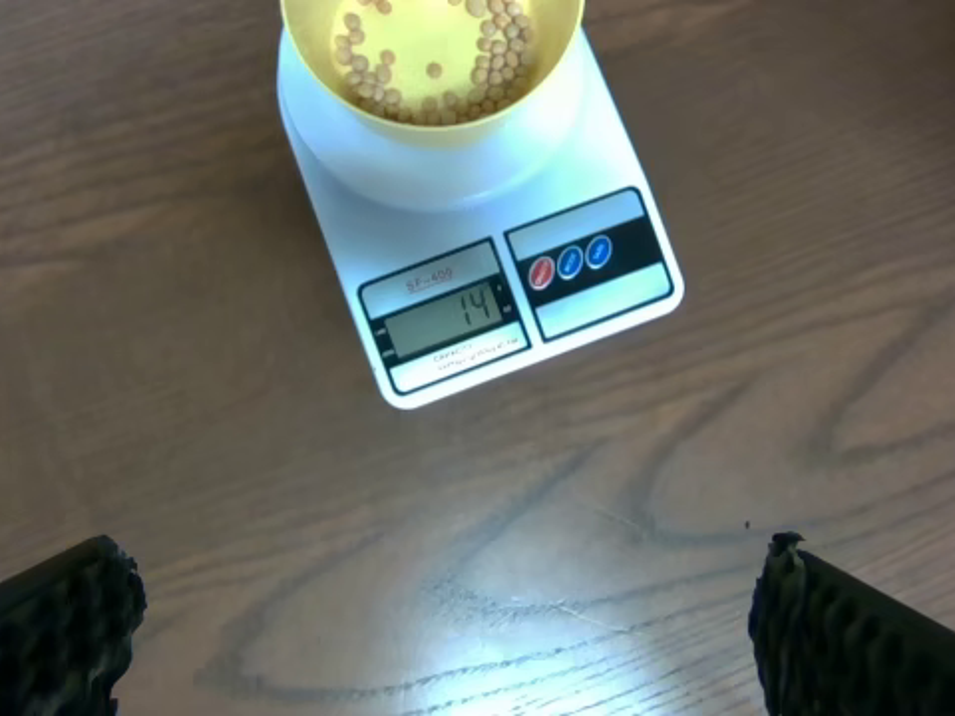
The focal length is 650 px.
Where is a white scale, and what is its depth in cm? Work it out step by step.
Position in the image: (498, 239)
Endpoints: (323, 230), (619, 123)
Size in the image = sqrt((619 - 323)**2 + (230 - 123)**2) = 315 px
Physical size ~ 14.9 cm
Distance = focal length * physical size / size in the image = 650 * 14.9 / 315 = 30.7 cm
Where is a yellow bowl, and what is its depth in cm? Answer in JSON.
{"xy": [428, 30], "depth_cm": 29.2}
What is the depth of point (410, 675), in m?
0.305
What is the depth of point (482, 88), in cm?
28.6
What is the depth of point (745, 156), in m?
0.329
